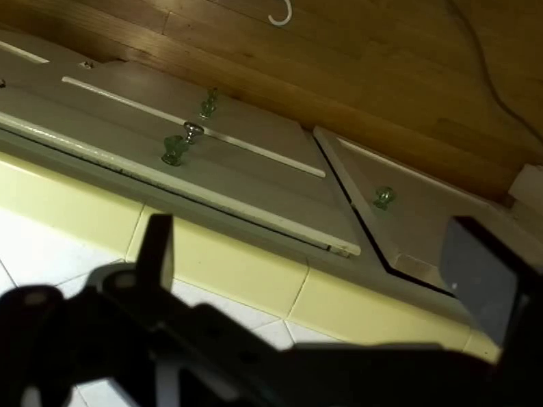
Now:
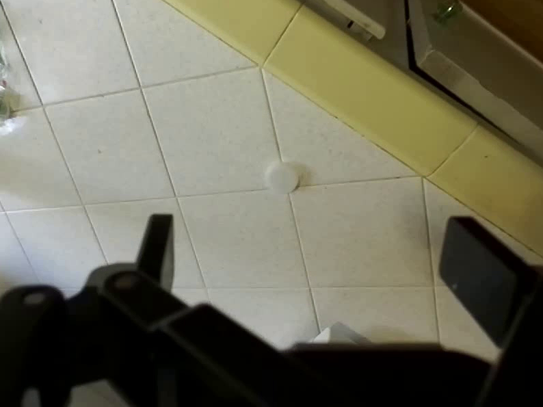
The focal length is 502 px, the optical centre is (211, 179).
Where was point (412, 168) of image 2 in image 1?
hidden
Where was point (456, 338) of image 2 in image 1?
out of view
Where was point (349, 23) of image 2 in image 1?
[328, 247]
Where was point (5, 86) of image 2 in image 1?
hidden
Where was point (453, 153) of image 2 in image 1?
hidden
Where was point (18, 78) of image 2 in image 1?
hidden
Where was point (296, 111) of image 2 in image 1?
hidden
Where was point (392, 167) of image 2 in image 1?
hidden
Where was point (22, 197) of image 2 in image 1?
out of view
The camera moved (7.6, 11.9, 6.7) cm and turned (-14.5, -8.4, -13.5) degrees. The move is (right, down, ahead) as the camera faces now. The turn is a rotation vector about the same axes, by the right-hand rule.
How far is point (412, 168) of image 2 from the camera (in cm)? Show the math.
Same point in image 1: hidden, so can't triangulate
Depth by eye ≈ 38.4 cm
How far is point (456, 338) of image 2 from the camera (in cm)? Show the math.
Same point in image 1: out of view, so can't triangulate
Depth by eye ≈ 44.6 cm
